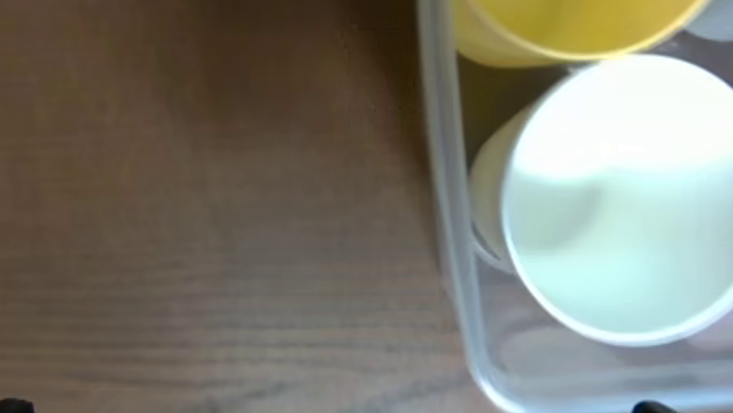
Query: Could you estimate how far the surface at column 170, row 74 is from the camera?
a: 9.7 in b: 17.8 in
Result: a
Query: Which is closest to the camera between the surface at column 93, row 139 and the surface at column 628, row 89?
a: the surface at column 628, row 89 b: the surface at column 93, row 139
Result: a
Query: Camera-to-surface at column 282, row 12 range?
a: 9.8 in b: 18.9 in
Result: a
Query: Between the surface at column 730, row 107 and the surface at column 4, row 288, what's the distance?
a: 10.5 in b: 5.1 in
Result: a
